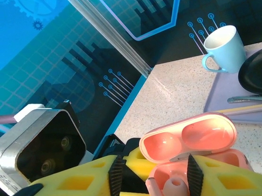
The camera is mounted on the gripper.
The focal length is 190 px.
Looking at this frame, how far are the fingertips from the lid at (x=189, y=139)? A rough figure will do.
about 1in
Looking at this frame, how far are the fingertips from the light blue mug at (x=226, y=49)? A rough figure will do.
about 16in
